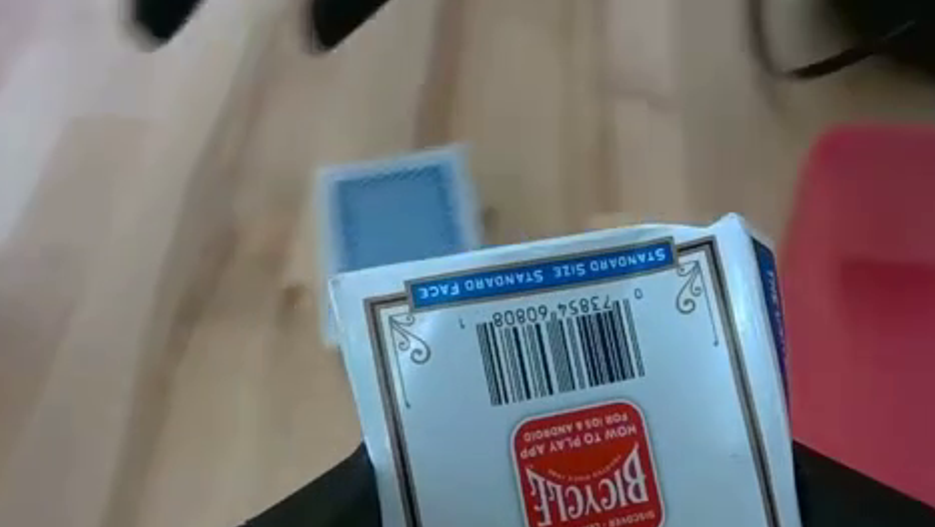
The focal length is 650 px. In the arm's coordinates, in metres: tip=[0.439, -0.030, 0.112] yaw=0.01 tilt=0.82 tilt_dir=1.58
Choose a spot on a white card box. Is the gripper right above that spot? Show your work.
White card box: at (579, 487)
Spot straight below the gripper: (586, 467)
Error right in the image ~ -0.002 m
Error up in the image ~ -0.008 m
Image right, in the arm's axes = (cos(yaw), sin(yaw)) = (cos(0.01), sin(0.01)) = (1.000, 0.010)
Image up, in the arm's axes = (-sin(yaw), cos(yaw)) = (-0.010, 1.000)
Move = error right * image right + error up * image up = -0.002 * (1.000, 0.010) + (-0.008) * (-0.010, 1.000) = (-0.002, -0.008) m
Target = tip + move = (0.439, -0.030) + (-0.002, -0.008) = (0.437, -0.038) m
Distance to move = sqrt((-0.002)**2 + (-0.008)**2) = 0.008 m
Lined up (within 0.02 m)? 0.008 < 0.02, so yes
